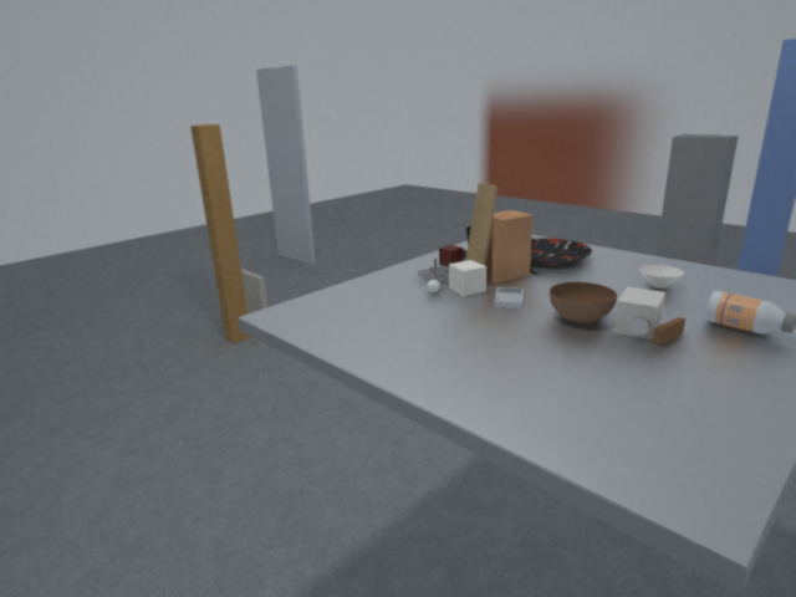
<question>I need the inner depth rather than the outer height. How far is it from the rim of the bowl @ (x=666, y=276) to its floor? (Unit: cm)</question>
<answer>2.9cm</answer>
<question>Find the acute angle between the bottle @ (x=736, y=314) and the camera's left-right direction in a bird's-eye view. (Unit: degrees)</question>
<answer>47 deg</answer>
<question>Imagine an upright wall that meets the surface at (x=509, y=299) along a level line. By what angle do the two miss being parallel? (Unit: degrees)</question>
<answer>86 deg</answer>
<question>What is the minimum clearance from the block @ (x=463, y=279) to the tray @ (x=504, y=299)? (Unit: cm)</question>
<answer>2.3cm</answer>
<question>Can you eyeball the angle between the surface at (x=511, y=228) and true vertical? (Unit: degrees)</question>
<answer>0 deg</answer>
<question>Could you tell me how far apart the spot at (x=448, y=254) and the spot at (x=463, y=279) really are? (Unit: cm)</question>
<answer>20.1cm</answer>
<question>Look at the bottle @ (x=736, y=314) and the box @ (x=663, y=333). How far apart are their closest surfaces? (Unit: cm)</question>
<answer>6.4cm</answer>
